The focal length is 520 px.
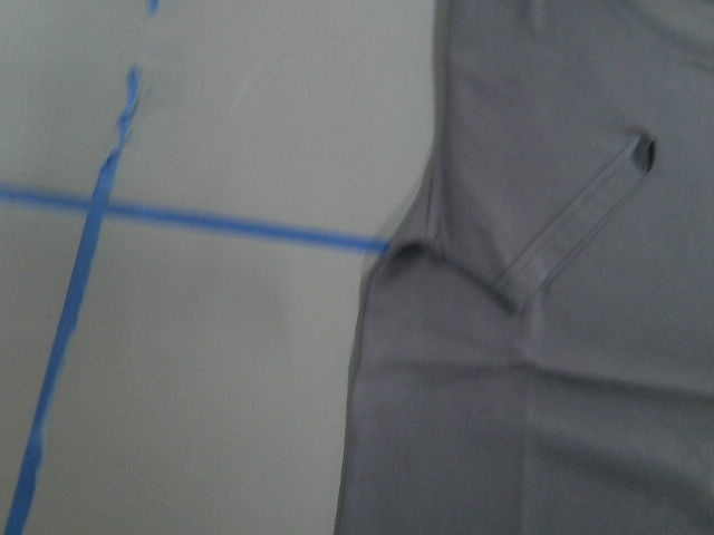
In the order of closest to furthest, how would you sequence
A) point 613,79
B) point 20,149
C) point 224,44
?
point 20,149
point 224,44
point 613,79

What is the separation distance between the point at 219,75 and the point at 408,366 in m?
0.22

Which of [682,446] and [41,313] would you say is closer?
[41,313]

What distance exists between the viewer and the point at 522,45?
37.4 cm

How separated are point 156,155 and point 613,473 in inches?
13.22

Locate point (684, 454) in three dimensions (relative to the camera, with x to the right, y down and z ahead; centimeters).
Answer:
(19.9, 11.2, 31.5)

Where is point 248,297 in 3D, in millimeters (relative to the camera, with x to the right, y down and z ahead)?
(-64, 16, 306)

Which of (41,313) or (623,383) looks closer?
(41,313)

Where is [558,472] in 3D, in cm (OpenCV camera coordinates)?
(11.7, 11.8, 30.3)

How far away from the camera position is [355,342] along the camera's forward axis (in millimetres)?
308

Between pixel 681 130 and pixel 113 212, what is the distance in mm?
391

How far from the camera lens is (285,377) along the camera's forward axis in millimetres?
298

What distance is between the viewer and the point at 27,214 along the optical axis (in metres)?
0.30

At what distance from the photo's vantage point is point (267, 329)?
0.30m

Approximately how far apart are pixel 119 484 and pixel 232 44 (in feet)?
0.91

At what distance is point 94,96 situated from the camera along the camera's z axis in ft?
1.07

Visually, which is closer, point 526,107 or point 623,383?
point 623,383

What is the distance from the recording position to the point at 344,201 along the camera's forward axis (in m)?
0.33

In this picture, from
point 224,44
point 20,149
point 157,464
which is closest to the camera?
point 157,464

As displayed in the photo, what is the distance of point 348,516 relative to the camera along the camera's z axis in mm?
284

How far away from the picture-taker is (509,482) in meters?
0.30

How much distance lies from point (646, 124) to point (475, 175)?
140mm

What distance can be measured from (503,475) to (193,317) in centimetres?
20.1
